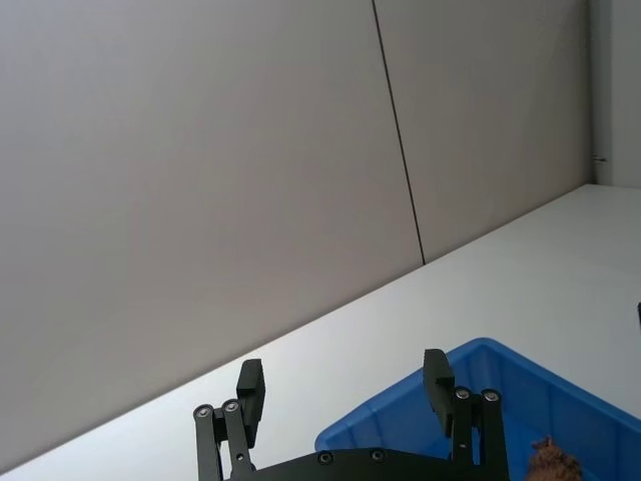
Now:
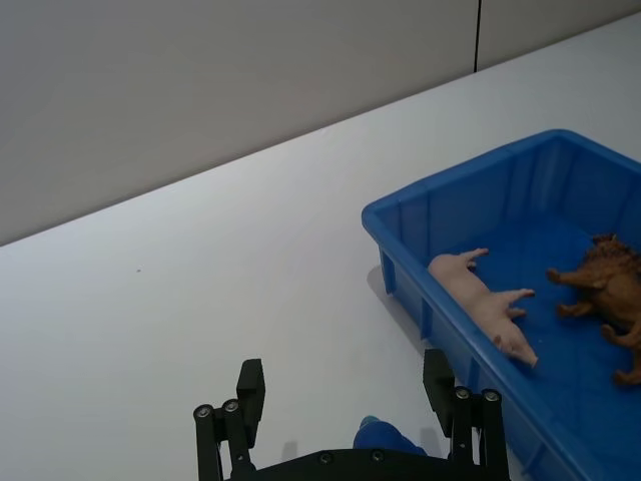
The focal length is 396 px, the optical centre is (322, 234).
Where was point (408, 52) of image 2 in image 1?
[362, 256]
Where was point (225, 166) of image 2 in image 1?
[203, 377]
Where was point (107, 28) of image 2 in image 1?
[102, 275]
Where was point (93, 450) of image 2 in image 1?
out of view
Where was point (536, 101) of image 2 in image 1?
[478, 289]
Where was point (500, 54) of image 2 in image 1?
[443, 246]
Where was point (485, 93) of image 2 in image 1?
[434, 284]
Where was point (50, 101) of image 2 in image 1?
[44, 339]
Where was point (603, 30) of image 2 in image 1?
[524, 218]
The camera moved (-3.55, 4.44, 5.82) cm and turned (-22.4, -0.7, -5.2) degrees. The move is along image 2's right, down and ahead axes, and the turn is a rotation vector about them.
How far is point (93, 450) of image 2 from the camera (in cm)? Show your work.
Same point in image 1: out of view, so can't triangulate
Estimated depth ≈ 24.2 cm
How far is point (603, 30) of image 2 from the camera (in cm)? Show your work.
Same point in image 1: (524, 218)
Lens distortion: small
Without the rotation = (524, 218) rotated by (22.4, 0.7, 5.2) degrees = (557, 73)
Disparity in x = 557 - 603 = -46 px
Pixels from centre = 557 - 322 = 235 px
Depth = (focal length * move right - pixels from centre * move ahead) / disparity = (396 * (-3.55) - 235 * 5.82) / (-46) = (-1405.8 - 1367.7) / (-46) = -2773.5 / (-46) = 60.3 cm
